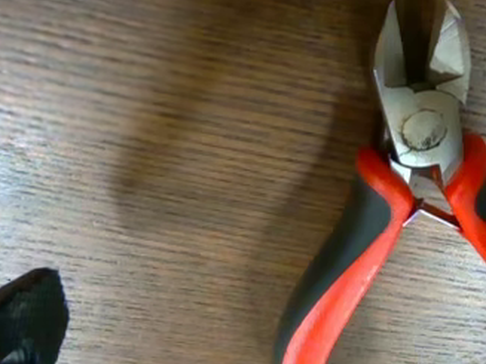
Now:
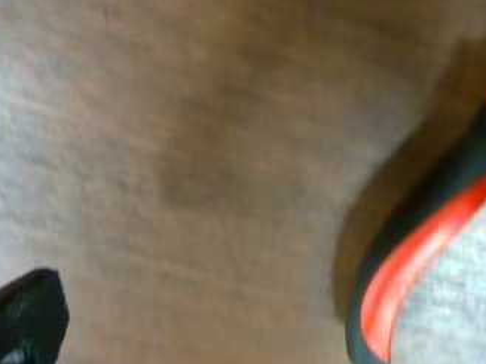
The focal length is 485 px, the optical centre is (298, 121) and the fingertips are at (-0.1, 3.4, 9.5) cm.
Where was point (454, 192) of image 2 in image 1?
[349, 261]
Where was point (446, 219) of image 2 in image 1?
[350, 282]
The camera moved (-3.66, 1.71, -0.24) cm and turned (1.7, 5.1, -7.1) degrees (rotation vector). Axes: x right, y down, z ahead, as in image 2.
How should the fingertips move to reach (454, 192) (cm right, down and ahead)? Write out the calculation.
Match in image 1: (349, 261)
Lens distortion: small
With the camera's turn undone = (349, 261) rotated by (-1.7, -5.1, 7.1) degrees = (287, 279)
Parallax in x = 287 − 454 = -167 px
Pixels from centre = 287 − 298 = -11 px
Depth = (focal length × move right − pixels from centre × move ahead) ÷ parallax = (485 × (-3.66) − (-11) × (-0.24)) ÷ (-167) = (-1775.1 − 2.64) ÷ (-167) = -1777.74 ÷ (-167) = 10.6 cm
Right of the camera = (x − centre x) × depth ÷ focal length = (454 − 298) × 10.6 ÷ 485 = 3.4 cm
Down from the camera = (y − centre y) × depth ÷ focal length = (192 − 121) × 10.6 ÷ 485 = 1.6 cm
Offset = (right, down, depth) − fingertips = (3.4, 1.6, 10.6) − (-0.1, 3.4, 9.5) = (3.5, -1.8, 1.1) cm
Between the fingers? no
